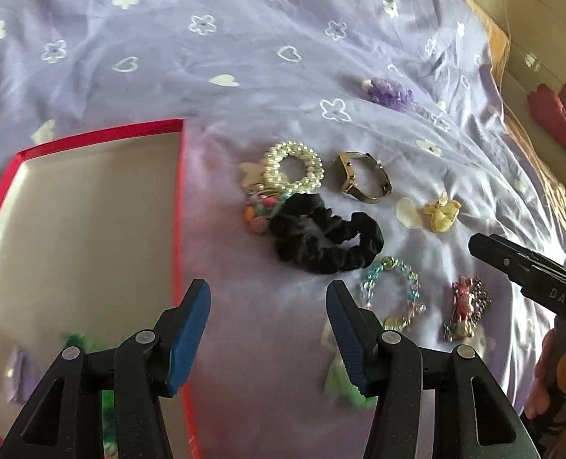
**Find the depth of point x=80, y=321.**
0.138 meters

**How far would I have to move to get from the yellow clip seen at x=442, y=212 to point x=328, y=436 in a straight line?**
0.225 meters

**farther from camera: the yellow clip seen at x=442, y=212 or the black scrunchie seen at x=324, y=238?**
The yellow clip

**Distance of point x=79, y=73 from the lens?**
0.242 meters

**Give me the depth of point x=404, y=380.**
0.059 meters

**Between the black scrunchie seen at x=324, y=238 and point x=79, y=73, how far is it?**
0.383 meters

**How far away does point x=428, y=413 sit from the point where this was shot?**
0.136 meters

